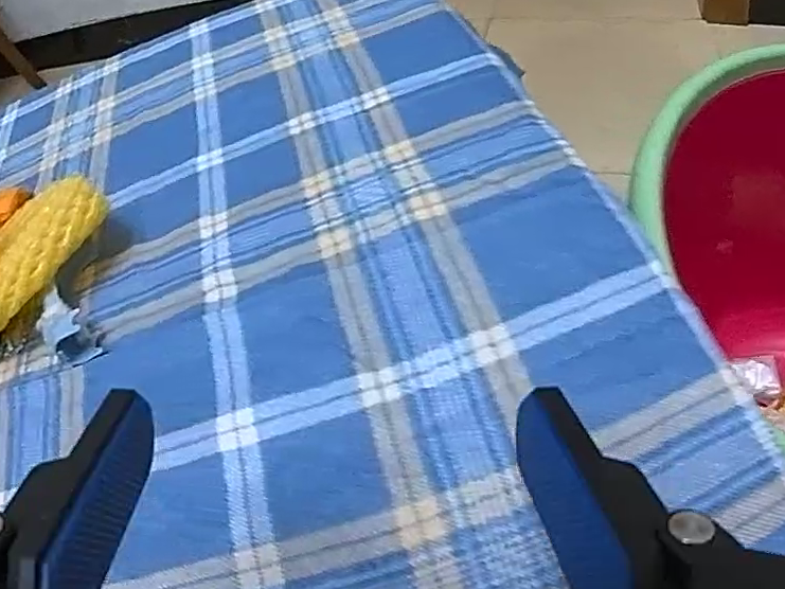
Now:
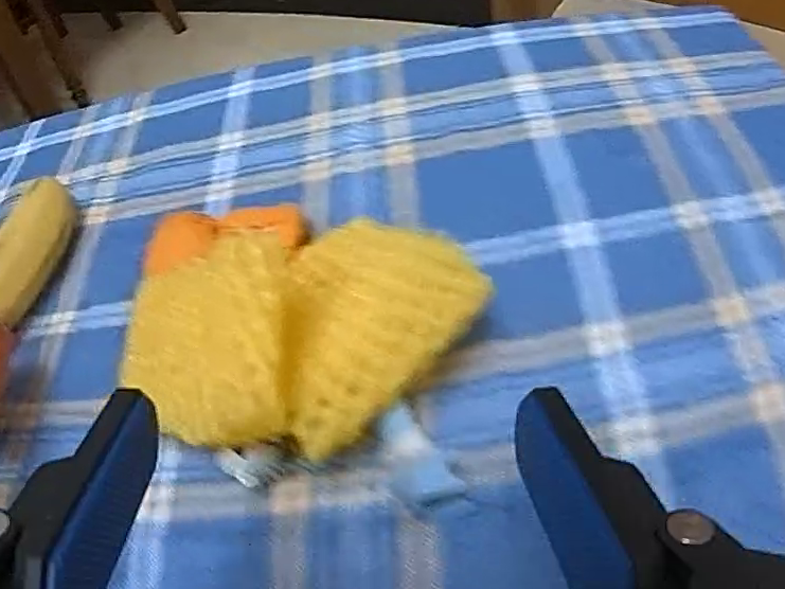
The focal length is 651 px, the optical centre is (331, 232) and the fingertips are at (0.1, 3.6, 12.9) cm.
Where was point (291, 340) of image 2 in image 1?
out of view
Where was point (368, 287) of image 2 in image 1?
[32, 219]
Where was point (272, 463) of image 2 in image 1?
out of view
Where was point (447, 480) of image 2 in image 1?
[72, 329]
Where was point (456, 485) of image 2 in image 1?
[78, 332]
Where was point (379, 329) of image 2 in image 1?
[32, 243]
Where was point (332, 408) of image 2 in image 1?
out of view
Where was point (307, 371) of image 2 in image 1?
out of view
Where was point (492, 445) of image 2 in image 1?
[120, 311]
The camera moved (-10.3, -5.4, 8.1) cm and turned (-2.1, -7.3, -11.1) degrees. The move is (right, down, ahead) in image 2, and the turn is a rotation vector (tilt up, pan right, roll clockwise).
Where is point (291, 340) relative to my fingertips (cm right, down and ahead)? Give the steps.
Match in image 1: out of view, so can't triangulate
Depth: about 17.9 cm
Right of the camera = (x - centre x) * depth / focal length = (291 - 331) * 17.9 / 651 = -1.1 cm
Down from the camera = (y - centre y) * depth / focal length = (340 - 232) * 17.9 / 651 = 3.0 cm
From the fingertips = (right, down, depth) - fingertips = (-1.1, 3.0, 17.9) - (0.1, 3.6, 12.9) = (-1.2, -0.6, 5.0) cm
Between the fingers? no
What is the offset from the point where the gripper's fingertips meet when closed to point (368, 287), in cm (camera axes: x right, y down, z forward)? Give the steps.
Match in image 1: (32, 219)
Lens distortion: too large to triangulate
Depth: about 19.5 cm
Right of the camera = (x - centre x) * depth / focal length = (368 - 331) * 19.5 / 651 = 1.1 cm
Down from the camera = (y - centre y) * depth / focal length = (287 - 232) * 19.5 / 651 = 1.6 cm
From the fingertips = (right, down, depth) - fingertips = (1.1, 1.6, 19.5) - (0.1, 3.6, 12.9) = (1.0, -2.0, 6.6) cm
Between the fingers? no
